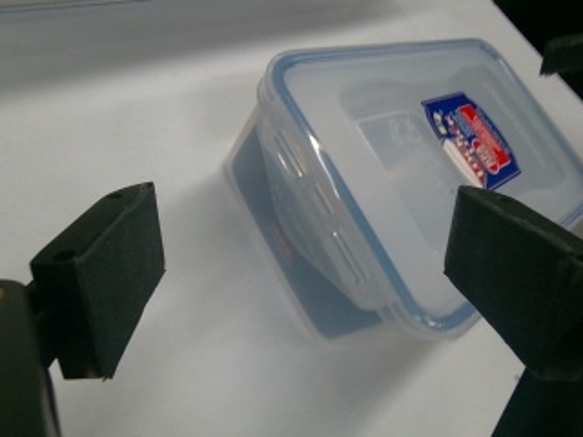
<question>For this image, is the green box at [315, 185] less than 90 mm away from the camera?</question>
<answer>The camera can't see the green box from here.</answer>
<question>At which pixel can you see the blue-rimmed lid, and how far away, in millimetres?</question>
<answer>[430, 155], 171 mm</answer>
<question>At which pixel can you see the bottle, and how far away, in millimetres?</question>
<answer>I'd need a view that shows the bottle, and this one doesn't.</answer>
